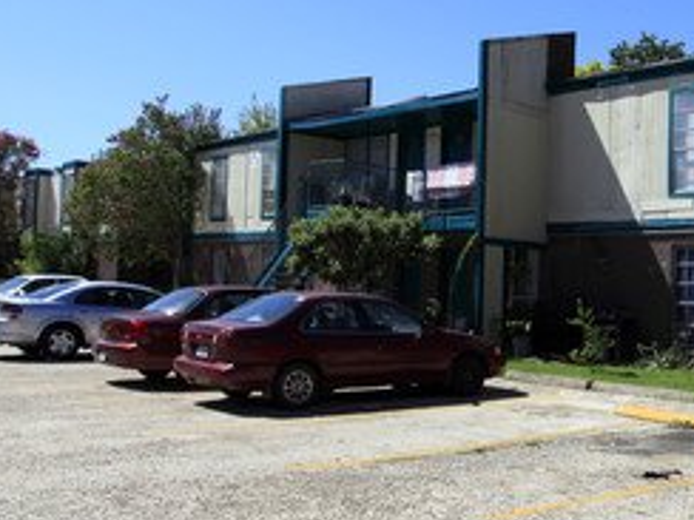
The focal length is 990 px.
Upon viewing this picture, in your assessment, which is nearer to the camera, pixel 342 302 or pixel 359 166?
pixel 342 302

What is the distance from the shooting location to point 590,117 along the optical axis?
20.1 metres

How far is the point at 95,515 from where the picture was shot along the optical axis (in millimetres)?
7216

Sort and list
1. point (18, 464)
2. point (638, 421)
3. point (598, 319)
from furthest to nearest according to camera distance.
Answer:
point (598, 319) → point (638, 421) → point (18, 464)

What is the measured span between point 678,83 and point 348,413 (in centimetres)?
1022

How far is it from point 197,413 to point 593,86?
11.6 meters

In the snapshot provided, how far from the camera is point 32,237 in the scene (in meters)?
42.1

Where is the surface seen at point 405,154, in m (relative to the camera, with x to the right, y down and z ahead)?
(1.55, -2.73, 25.98)

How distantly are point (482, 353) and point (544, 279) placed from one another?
7.30m

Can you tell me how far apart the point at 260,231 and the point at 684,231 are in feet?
51.4

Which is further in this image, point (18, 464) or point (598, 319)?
point (598, 319)

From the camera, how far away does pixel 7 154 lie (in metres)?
48.1

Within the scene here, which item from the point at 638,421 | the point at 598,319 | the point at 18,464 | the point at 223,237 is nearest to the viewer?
the point at 18,464

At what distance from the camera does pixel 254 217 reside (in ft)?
103

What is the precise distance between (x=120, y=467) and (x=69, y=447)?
1.21 meters

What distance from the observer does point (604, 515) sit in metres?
6.83

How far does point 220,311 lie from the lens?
1567cm

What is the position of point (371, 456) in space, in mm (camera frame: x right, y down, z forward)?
(257, 1773, 9290)

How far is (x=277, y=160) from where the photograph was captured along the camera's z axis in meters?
28.9

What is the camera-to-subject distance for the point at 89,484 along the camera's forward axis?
27.0 ft

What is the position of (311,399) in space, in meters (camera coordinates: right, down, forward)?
(-0.37, 1.69, 12.62)

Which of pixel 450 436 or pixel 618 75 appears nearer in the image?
pixel 450 436

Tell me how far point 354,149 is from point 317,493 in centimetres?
2093
